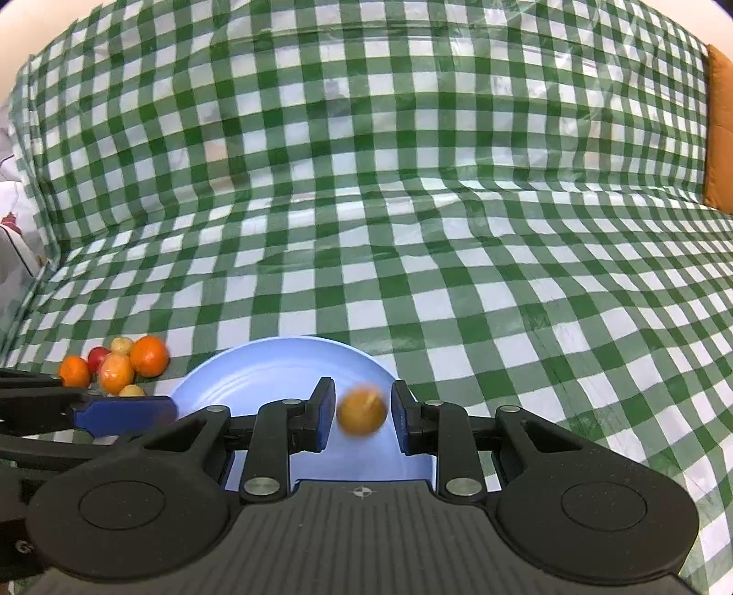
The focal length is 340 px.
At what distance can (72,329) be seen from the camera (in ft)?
0.992

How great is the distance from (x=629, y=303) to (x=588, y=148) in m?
0.328

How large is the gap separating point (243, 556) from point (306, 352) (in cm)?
21.9

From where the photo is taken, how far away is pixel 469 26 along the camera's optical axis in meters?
0.350

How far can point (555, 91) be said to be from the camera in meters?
0.396

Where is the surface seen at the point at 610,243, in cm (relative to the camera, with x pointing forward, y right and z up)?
(36.7, 33.3, 8.4)

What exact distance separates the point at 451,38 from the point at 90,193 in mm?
603

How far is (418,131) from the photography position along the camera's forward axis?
17.32 inches

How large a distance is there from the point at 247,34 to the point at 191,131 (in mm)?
161

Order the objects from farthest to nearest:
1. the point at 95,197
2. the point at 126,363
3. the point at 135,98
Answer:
the point at 95,197 → the point at 135,98 → the point at 126,363

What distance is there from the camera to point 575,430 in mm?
209

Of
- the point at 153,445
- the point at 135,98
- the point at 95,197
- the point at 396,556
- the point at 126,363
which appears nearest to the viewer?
the point at 396,556

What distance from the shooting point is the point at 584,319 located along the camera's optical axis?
27.6cm

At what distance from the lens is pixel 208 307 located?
320 mm

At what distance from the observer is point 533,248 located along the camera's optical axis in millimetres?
357

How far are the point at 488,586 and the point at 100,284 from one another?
19.64 inches

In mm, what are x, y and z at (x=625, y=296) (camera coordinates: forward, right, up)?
(290, 283, 10)

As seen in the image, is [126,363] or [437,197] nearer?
[126,363]

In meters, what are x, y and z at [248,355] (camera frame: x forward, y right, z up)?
(0.254, -0.089, -0.039)

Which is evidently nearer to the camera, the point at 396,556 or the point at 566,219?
the point at 396,556

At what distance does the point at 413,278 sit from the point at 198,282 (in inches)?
9.13

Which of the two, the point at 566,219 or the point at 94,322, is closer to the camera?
the point at 94,322

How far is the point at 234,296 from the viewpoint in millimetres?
328
